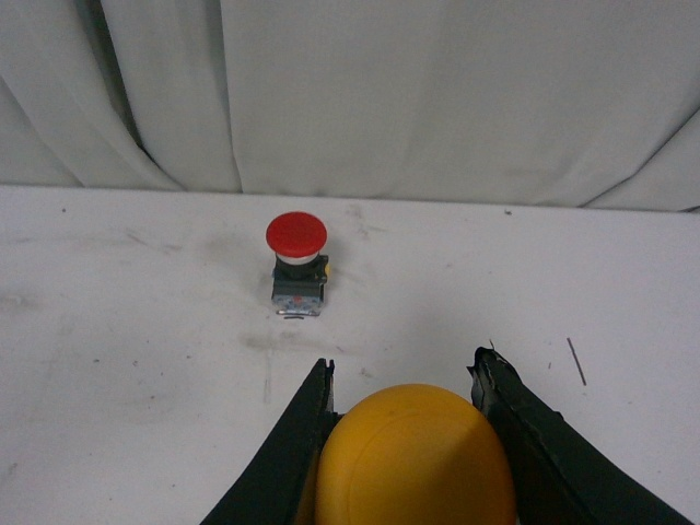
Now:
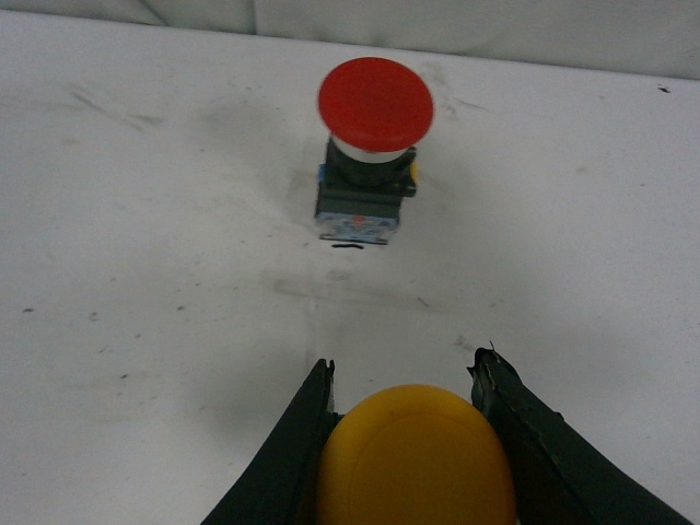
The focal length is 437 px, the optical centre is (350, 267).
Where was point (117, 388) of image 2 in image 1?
[148, 404]
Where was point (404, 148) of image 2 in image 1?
[313, 254]
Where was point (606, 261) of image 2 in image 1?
[463, 321]
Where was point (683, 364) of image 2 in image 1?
hidden
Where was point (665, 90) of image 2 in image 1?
[509, 213]
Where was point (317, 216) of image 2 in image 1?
[273, 298]
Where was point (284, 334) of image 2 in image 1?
[252, 370]
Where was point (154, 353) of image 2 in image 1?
[171, 384]
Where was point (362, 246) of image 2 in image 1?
[303, 317]
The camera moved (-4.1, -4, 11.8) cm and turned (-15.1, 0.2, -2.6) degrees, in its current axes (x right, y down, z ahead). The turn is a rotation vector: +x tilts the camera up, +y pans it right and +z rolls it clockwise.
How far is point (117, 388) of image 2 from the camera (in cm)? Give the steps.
Same point in image 1: (148, 404)
Lens distortion: small
Corrected for the turn = (148, 404) rotated by (15.1, -0.2, 2.6) degrees = (152, 276)
Shift in y = 276 − 388 = -112 px
Pixels from centre = 276 − 267 = 9 px
Depth = (focal length × move down − pixels from centre × move ahead) ÷ shift = (437 × (-4) − 9 × 11.8) ÷ (-112) = (-1748 − 106.2) ÷ (-112) = -1854.2 ÷ (-112) = 16.6 cm
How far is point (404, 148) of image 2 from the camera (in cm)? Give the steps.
Same point in image 1: (313, 254)
Lens distortion: small
Corrected for the turn = (313, 254) rotated by (15.1, -0.2, 2.6) degrees = (313, 133)
Shift in x = 313 − 404 = -91 px
Pixels from centre = 313 − 350 = -37 px
Depth = (focal length × move right − pixels from centre × move ahead) ÷ shift = (437 × (-4.1) − (-37) × 11.8) ÷ (-91) = (-1791.7 − (-436.6)) ÷ (-91) = -1355.1 ÷ (-91) = 14.9 cm
